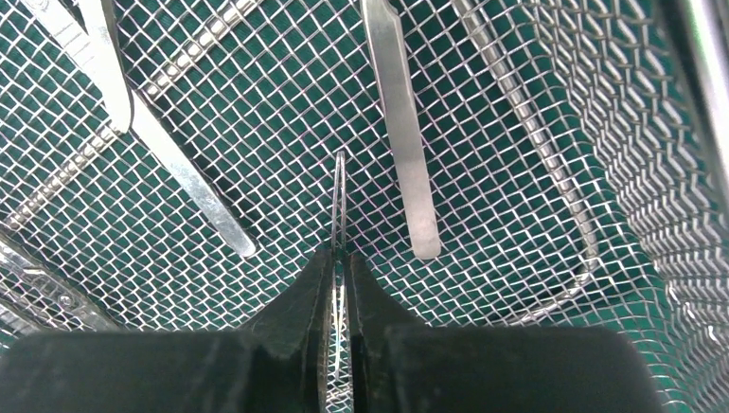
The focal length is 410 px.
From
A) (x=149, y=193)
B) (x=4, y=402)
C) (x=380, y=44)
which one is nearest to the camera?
(x=4, y=402)

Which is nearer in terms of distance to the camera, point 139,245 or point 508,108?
point 508,108

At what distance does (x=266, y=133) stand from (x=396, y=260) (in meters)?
0.065

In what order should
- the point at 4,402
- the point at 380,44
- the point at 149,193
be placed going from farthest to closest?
the point at 149,193 → the point at 380,44 → the point at 4,402

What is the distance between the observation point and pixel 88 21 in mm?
103

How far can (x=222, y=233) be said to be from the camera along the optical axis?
144mm

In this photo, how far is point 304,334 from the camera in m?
0.073

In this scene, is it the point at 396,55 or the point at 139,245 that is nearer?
the point at 396,55

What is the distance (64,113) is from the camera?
4.82 inches

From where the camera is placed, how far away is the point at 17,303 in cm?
16.9

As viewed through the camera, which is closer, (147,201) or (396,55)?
(396,55)

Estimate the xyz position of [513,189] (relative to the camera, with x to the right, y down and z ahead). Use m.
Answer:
(0.048, -0.005, 0.134)

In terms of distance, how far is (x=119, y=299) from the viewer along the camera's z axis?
0.166 metres

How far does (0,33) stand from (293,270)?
0.114 meters

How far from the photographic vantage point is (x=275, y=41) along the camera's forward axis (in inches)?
4.36

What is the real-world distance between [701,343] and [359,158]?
11.8 centimetres

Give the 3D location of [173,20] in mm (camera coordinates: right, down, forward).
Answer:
(-52, -50, 108)

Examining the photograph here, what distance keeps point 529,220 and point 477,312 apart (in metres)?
0.045

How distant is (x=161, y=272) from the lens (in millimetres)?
157

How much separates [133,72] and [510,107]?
11.0 cm

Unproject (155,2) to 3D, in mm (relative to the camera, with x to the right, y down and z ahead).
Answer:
(-56, -54, 106)

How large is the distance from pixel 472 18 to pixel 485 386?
3.94 inches

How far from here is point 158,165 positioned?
0.133 m
